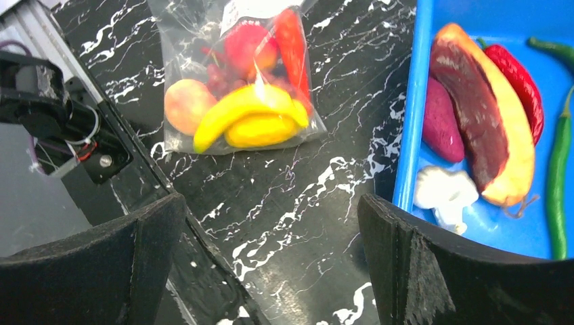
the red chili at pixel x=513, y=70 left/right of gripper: right
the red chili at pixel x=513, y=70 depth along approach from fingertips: 9.9 inches
